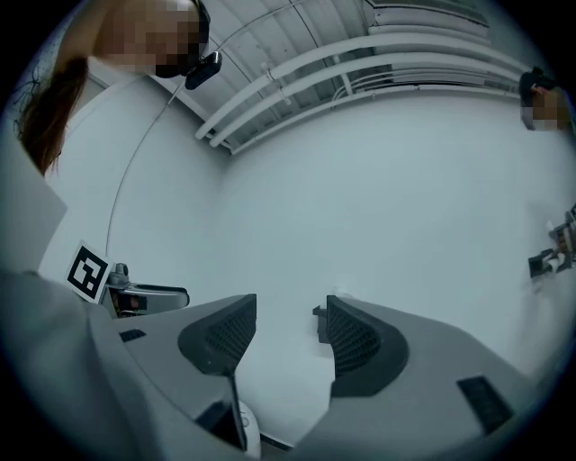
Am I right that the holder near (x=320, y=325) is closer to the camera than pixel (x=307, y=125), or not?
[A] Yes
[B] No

[A]

